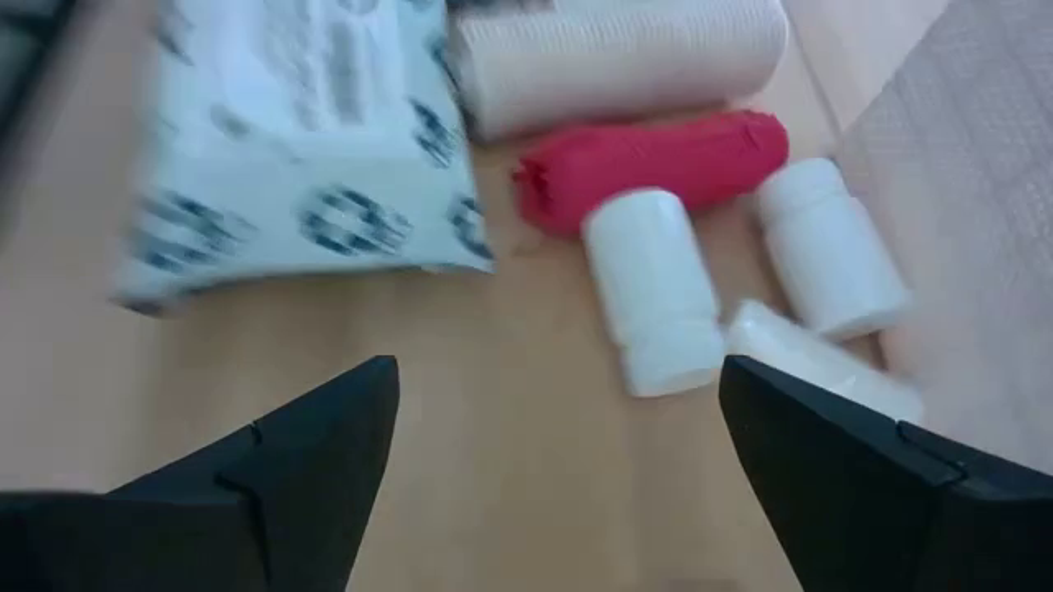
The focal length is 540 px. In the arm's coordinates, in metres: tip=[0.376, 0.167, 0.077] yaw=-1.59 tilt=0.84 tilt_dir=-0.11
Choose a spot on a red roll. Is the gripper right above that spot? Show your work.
Red roll: pixel (649, 165)
Where the gripper would land: (533, 462)
Gap right in the picture ≈ 0.040 m
Gap up in the picture ≈ 0.102 m
Picture right, in the arm's axes = (cos(yaw), sin(yaw)) = (cos(-1.59), sin(-1.59)) = (-0.019, -1.000)
Picture up, in the arm's axes = (-sin(yaw), cos(yaw)) = (1.000, -0.019)
Move = gap right * picture right + gap up * picture up = 0.040 * (-0.019, -1.000) + 0.102 * (1.000, -0.019) = (0.101, -0.042) m
Goal = tip + move = (0.376, 0.167) + (0.101, -0.042) = (0.477, 0.125) m
Distance to move = sqrt(0.101^2 + (-0.042)^2) = 0.109 m
Lined up (within 0.02 m)? 0.109 >= 0.02, so no
